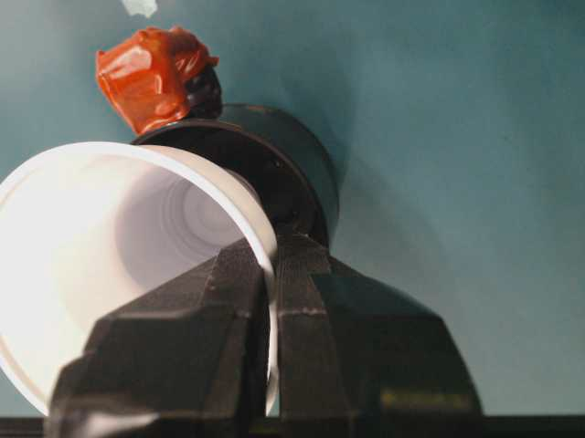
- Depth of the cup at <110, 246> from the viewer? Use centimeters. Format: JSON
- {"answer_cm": 15.5}
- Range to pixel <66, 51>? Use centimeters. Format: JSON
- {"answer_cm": 22.2}
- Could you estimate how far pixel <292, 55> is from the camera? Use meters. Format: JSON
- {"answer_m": 0.211}
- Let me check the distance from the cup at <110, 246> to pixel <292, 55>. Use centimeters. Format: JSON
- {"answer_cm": 10.3}
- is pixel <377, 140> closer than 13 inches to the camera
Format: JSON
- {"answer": true}
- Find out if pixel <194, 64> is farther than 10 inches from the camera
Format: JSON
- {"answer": false}
